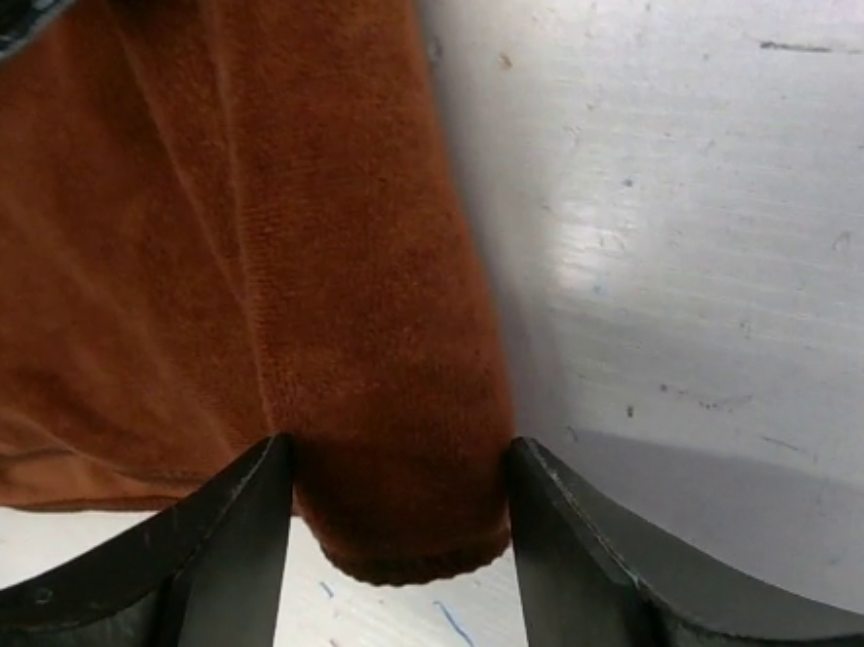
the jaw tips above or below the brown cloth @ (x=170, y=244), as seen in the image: below
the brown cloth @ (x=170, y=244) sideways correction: 5.6 centimeters to the left
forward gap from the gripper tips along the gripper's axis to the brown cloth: 6.0 centimeters
